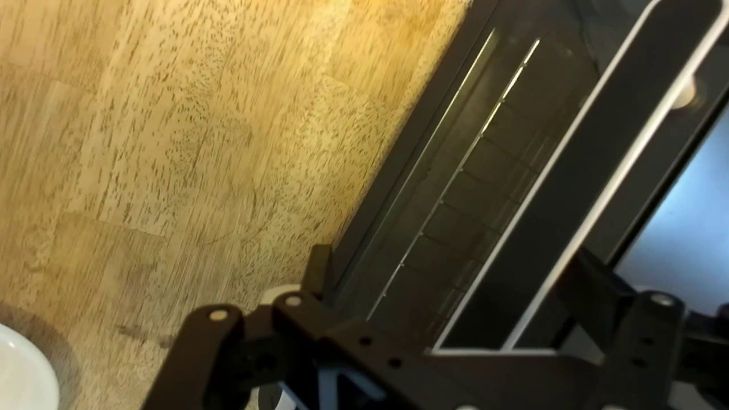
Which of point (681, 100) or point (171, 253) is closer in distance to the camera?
point (681, 100)

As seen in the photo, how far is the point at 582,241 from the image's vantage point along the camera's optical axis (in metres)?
0.151

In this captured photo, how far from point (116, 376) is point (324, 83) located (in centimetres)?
28.1

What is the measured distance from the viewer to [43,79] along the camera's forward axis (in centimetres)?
25.3

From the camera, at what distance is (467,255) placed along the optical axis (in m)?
0.313

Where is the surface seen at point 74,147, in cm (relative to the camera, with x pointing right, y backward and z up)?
(-18.9, -27.0, 3.9)

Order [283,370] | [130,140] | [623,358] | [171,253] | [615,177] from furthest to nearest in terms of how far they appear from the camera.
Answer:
[171,253] > [130,140] > [615,177] > [283,370] > [623,358]

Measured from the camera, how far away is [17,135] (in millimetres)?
258

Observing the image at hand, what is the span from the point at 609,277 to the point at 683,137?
0.206ft

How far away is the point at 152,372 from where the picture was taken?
34.0 centimetres

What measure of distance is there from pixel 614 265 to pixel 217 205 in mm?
257

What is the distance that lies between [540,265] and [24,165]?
305 mm

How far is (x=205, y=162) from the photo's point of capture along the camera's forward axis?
29.8 cm

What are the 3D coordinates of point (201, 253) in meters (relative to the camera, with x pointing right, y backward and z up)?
(-0.127, -0.320, -0.034)

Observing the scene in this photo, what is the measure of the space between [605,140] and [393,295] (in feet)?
0.620

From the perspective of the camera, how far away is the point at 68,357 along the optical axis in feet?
1.029

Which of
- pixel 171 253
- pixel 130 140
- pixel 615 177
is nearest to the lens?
pixel 615 177

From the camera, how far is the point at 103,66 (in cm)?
26.0

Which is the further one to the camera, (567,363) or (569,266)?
(569,266)

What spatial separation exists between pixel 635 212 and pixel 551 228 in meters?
0.032

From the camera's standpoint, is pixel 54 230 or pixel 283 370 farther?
pixel 54 230

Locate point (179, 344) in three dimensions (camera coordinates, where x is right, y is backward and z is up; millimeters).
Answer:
(-43, -96, -32)

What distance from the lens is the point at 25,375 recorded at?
284 mm
